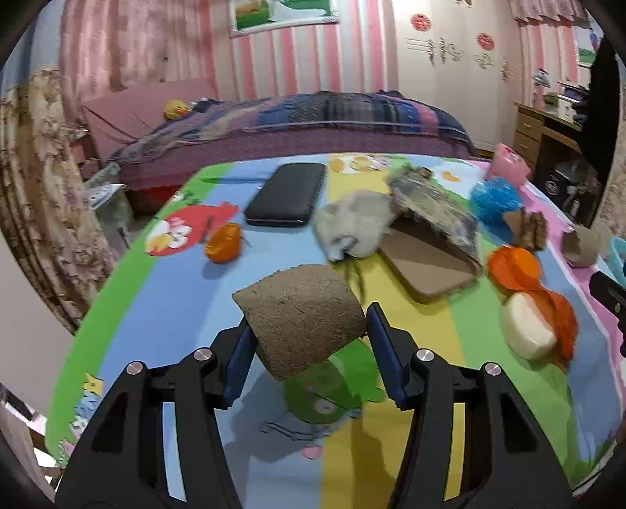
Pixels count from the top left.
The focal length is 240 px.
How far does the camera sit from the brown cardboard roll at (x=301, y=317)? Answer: Roughly 10.6 cm
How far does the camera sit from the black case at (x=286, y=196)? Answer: Roughly 29.4 cm
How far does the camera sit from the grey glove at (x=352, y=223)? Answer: Roughly 21.8 cm
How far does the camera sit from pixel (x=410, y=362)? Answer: Roughly 7.3 cm
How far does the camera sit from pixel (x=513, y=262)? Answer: Roughly 16.9 cm
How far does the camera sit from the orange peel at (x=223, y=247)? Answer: Roughly 21.7 cm
